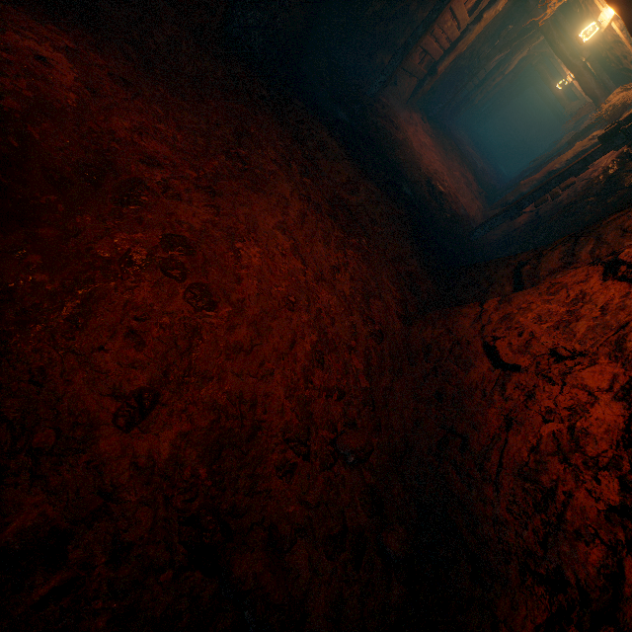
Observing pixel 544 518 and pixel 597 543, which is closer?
pixel 597 543

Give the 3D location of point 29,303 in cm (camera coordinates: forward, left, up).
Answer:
(151, 137, 6)

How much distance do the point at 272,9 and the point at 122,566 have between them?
5925 mm

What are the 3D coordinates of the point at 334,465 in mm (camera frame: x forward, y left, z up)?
(2188, -126, -1036)

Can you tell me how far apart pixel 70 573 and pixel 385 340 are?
2742 mm

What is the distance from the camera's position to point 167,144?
2643 mm

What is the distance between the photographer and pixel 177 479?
154cm

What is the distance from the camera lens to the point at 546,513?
1737 mm

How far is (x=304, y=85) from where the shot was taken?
5445 millimetres

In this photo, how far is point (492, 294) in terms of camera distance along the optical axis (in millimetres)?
4211

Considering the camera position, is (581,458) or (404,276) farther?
(404,276)

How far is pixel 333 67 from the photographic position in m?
6.36

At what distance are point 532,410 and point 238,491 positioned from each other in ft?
6.77

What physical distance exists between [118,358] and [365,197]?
392 cm

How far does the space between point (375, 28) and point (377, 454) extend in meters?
8.82

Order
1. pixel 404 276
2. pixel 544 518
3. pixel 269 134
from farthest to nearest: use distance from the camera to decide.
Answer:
pixel 404 276, pixel 269 134, pixel 544 518

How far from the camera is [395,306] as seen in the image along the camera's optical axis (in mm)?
3648

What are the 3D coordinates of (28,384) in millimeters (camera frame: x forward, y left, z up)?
(1361, 1240, -296)

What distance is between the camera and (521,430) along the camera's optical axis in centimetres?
219

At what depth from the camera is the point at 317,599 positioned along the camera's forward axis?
173cm

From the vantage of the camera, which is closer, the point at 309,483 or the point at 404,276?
the point at 309,483

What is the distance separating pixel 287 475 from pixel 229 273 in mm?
1414

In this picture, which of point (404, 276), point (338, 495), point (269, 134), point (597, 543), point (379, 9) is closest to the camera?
point (597, 543)
